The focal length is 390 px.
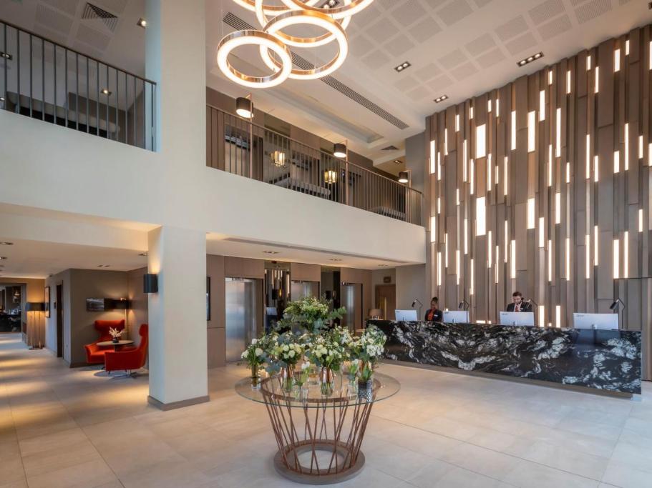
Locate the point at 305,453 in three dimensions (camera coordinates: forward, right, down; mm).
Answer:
(4188, -226, 2276)

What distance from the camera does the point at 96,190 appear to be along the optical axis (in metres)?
5.11

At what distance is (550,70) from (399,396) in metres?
8.28

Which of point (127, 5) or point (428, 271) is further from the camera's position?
point (428, 271)

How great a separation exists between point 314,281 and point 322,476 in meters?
8.78

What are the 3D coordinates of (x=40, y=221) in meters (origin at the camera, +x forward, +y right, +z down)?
(6.10, -4.56, -0.35)

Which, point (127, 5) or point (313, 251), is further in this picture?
point (313, 251)

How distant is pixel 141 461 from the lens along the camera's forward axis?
408 centimetres

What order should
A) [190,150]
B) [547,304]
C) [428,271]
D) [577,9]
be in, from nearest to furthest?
[190,150] < [577,9] < [547,304] < [428,271]

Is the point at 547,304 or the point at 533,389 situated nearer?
the point at 533,389

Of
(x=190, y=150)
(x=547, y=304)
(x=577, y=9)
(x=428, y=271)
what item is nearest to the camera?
(x=190, y=150)

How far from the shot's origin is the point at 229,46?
13.7 ft

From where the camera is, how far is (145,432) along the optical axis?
4.92m

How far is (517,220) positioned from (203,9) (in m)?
8.16

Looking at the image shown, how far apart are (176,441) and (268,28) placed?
4755mm

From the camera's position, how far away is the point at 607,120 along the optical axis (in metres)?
8.31

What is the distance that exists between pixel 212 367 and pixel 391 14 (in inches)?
340

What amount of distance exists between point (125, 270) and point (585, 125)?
1195 cm

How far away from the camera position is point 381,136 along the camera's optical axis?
12943 millimetres

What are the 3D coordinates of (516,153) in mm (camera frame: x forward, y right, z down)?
(9655, 4719, -2234)

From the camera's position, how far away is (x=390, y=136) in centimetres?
1243

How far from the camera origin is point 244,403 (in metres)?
6.15

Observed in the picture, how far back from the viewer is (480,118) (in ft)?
34.2
